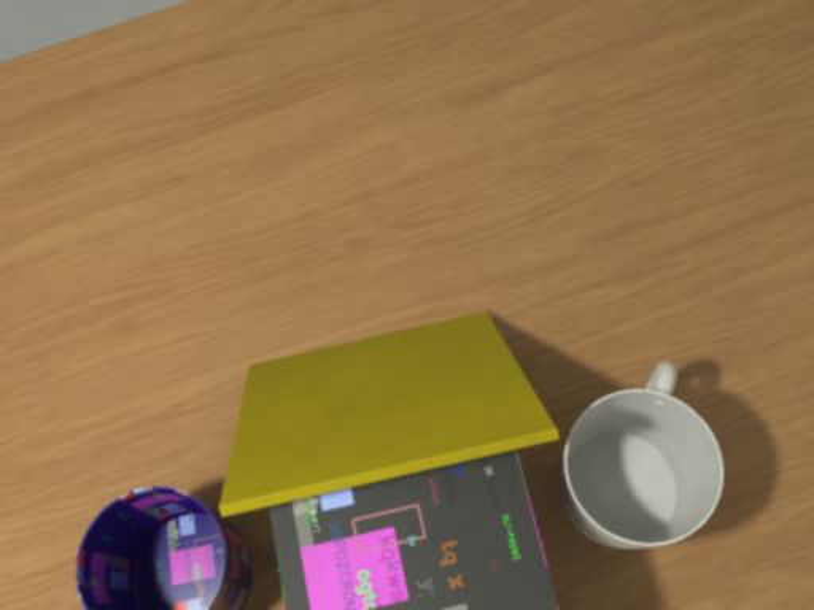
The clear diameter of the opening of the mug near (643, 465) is 0.077 m.
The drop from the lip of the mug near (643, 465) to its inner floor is 0.074 m.
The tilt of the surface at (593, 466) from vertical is 90°.
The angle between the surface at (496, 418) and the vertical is 38°.
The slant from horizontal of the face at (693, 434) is 87°.
